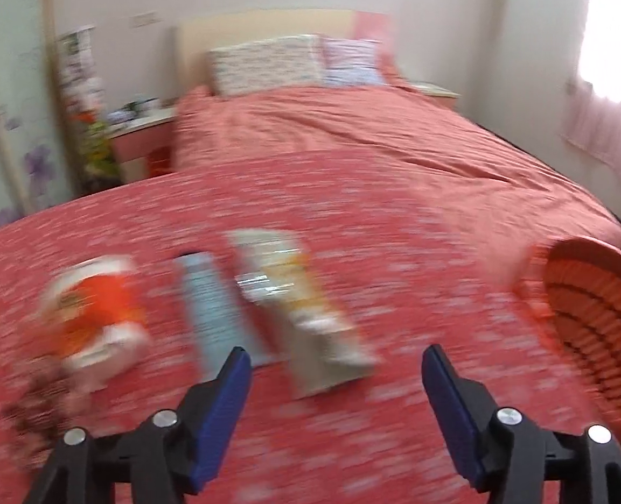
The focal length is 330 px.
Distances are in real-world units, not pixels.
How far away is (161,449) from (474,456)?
73 millimetres

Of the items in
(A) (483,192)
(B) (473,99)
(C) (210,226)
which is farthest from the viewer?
(B) (473,99)

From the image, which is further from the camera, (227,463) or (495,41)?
(495,41)

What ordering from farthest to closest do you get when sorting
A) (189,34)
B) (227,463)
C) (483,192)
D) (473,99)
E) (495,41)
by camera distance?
1. (473,99)
2. (495,41)
3. (189,34)
4. (483,192)
5. (227,463)

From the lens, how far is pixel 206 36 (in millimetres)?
1651

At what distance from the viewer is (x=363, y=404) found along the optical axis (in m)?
0.175

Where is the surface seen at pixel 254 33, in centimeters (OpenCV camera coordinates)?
(-37.6, -137.4, 172.5)

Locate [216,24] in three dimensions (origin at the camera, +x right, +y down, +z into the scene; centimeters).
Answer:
(-60.7, -140.7, 163.0)

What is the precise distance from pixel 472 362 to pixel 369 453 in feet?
0.305

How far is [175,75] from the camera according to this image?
1795mm

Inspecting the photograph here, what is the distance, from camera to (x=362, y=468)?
0.477ft

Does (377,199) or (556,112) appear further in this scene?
(556,112)

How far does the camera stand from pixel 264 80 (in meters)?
1.746

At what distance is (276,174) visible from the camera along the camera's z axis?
0.397 meters

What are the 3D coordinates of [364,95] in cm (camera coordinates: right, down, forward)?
(29.4, -89.9, 172.5)

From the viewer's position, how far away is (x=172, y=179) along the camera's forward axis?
403 millimetres

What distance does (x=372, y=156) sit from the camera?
0.437 m

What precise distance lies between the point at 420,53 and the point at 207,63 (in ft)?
5.324

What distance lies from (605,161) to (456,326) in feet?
7.953

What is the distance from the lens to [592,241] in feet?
0.978

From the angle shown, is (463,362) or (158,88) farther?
(158,88)

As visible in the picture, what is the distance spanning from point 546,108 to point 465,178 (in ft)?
6.270

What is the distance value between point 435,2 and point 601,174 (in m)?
1.821
